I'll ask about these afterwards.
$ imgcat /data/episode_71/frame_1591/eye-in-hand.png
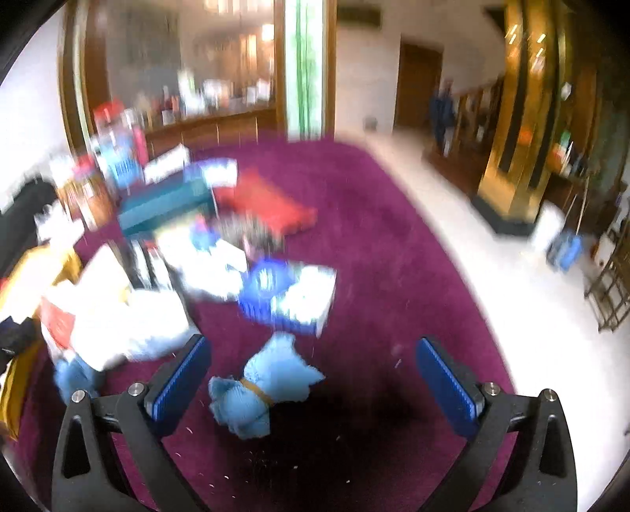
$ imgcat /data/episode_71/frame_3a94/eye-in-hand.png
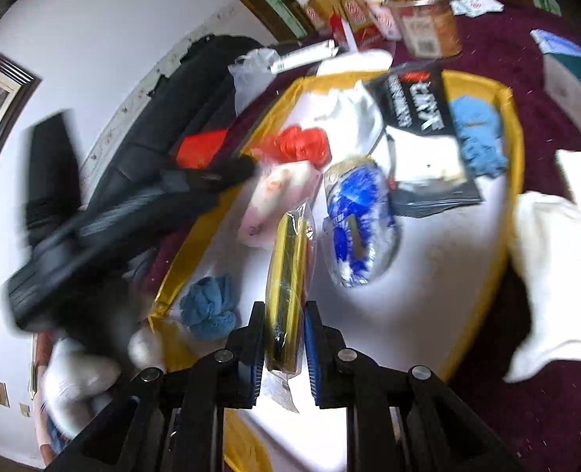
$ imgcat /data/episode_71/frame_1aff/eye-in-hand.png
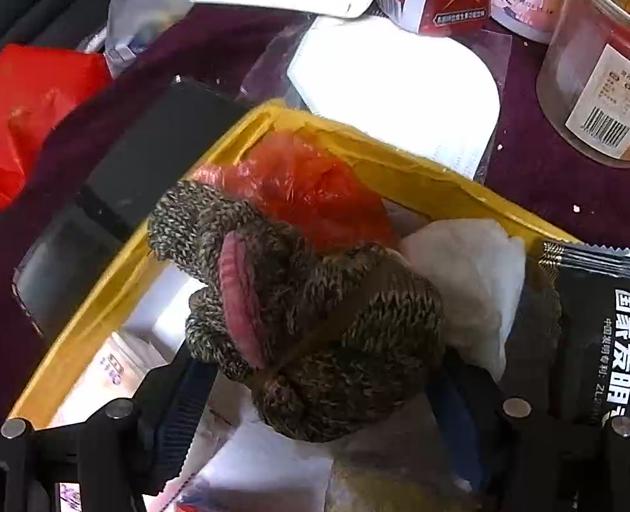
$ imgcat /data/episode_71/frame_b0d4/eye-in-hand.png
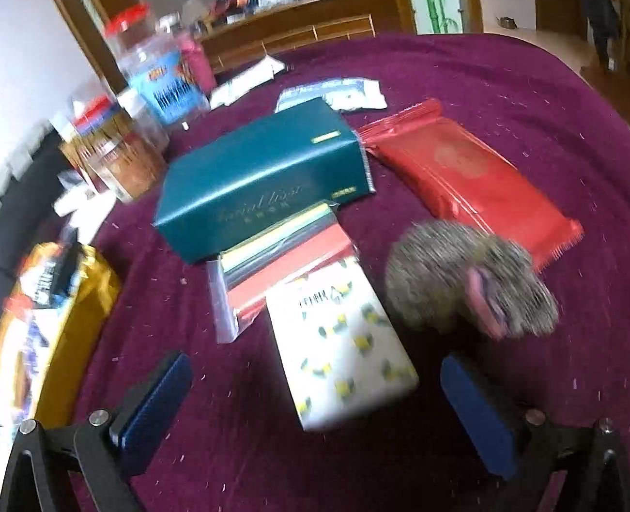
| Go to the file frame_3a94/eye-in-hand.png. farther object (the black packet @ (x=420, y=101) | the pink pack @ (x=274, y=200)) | the pink pack |
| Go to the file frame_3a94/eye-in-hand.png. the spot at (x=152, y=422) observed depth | 0.041m |
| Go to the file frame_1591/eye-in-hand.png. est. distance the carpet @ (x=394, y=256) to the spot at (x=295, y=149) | 0.426m |
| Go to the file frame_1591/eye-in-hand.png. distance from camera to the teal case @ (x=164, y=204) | 0.279m |
